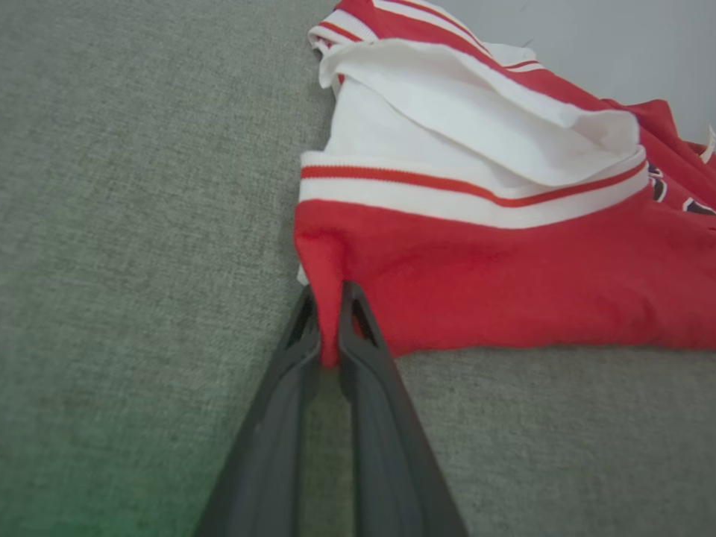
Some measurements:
### In this picture, how far from the camera is point (104, 156)?
Approx. 99 mm

### What depth would a depth sensor at the camera report for point (171, 228)?
Approx. 96 mm

### What distance is there between point (171, 228) and point (453, 448)?
Approx. 97 mm

### How far does the camera sit from point (238, 283)?
Approx. 96 mm

### Find the distance between point (104, 156) and point (512, 509).
Approx. 149 mm

### If I drew a straight line from point (486, 140) to point (238, 283), how long would it be?
Approx. 110 mm

### How far back from the lens is point (486, 140)?
Approx. 146 mm

### How far from the camera would you say point (512, 509) is?
Approx. 94 mm

